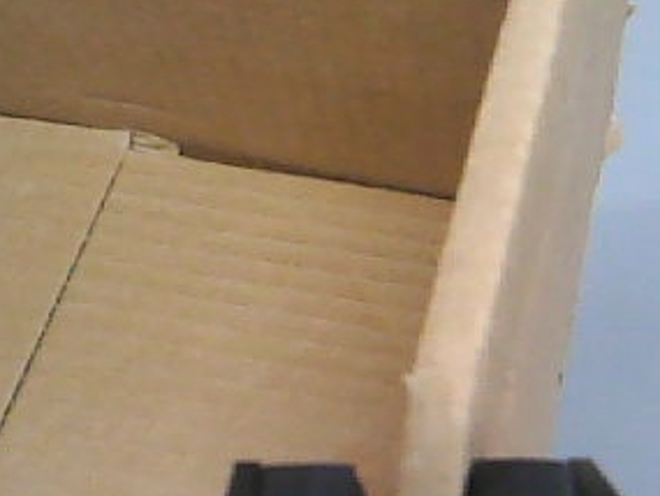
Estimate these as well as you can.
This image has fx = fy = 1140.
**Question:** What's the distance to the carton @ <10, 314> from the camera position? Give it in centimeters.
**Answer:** 34.5 centimeters

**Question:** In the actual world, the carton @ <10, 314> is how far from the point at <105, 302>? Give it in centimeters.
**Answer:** 2.8 centimeters

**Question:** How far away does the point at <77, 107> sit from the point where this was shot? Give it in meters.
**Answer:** 0.365 meters

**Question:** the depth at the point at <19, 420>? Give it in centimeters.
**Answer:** 32.7 centimeters

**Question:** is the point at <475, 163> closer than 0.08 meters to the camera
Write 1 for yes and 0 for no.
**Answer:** 0

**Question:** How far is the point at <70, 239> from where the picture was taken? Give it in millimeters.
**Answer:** 355 millimeters

